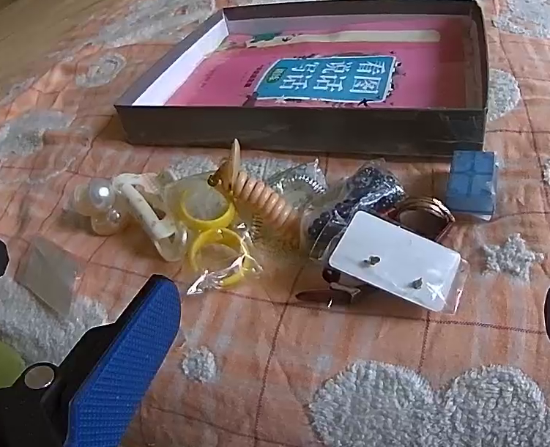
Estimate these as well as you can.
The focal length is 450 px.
How far is the shallow dark box seen at (308, 129) to the white earring card seen at (395, 268)? Spell it out.
Answer:
five inches
how far away is the white earring card seen at (395, 268) from the camera in this shot
Spell it out.
Answer:
nine inches
What's the camera depth reading for the spot at (37, 198)? Spell it out.
Answer:
fifteen inches
